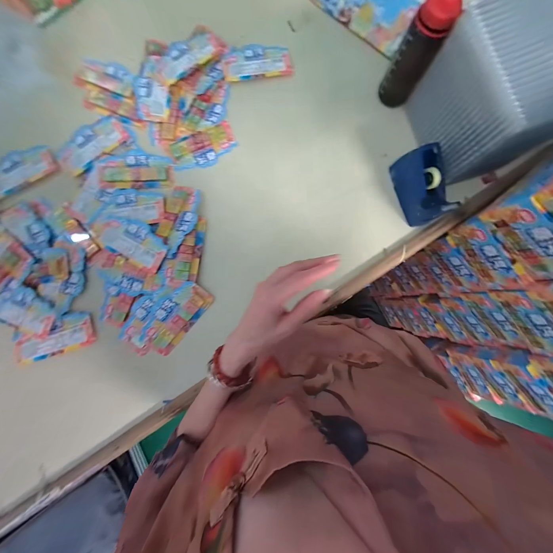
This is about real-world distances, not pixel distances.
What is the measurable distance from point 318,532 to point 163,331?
403 millimetres

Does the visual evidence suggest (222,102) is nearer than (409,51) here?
No

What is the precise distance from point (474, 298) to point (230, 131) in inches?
26.72

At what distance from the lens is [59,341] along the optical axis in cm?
45.2

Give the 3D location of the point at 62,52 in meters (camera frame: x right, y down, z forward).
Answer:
(-0.457, -0.478, 0.506)

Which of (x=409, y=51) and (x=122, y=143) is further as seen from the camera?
(x=122, y=143)

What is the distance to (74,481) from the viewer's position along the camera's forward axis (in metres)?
0.425

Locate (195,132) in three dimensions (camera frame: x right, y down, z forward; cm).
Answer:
(-17.2, -30.6, 50.6)

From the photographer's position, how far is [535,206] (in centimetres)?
35.3

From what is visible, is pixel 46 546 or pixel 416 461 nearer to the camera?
pixel 416 461

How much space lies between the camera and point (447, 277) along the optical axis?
0.608 metres

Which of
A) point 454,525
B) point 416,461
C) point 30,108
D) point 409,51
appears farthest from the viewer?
point 30,108

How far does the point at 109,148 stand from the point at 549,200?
76.3cm

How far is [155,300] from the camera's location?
46.2cm

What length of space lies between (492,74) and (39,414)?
0.958 meters

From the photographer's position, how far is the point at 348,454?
0.539 ft

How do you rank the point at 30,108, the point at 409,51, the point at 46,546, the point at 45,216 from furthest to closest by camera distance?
the point at 46,546 → the point at 30,108 → the point at 45,216 → the point at 409,51

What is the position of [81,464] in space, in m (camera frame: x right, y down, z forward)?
(-0.359, 0.344, 0.435)

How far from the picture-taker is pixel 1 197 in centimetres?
45.3

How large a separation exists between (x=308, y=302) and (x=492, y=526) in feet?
0.608

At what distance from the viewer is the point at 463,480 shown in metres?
0.140

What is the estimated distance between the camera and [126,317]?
466 millimetres

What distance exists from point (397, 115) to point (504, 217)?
30.3 cm
